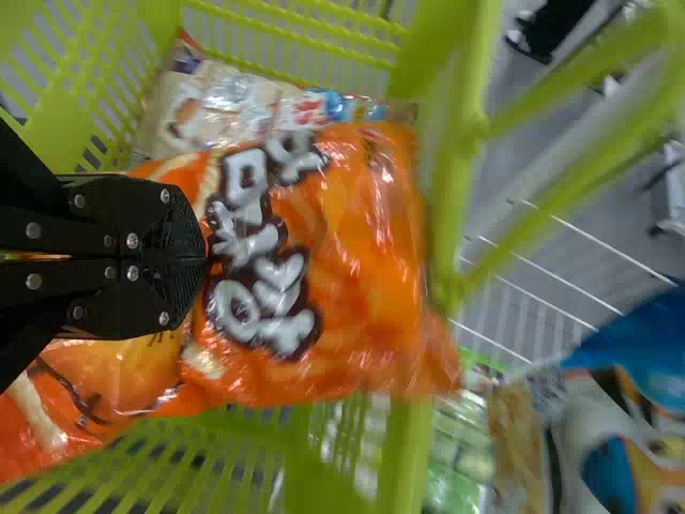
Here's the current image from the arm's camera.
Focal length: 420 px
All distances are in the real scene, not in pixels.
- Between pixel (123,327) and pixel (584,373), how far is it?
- roughly 0.352 m
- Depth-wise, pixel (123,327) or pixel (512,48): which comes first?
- Pretty sure it's pixel (123,327).
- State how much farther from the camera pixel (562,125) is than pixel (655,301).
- By about 1.574 m.
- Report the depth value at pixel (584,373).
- Around 0.345 m.
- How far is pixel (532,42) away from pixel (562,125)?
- Roughly 0.439 m in a straight line.
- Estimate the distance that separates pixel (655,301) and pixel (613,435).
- It's about 0.107 m.
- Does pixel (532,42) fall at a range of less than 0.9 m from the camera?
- No
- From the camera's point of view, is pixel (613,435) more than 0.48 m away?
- No
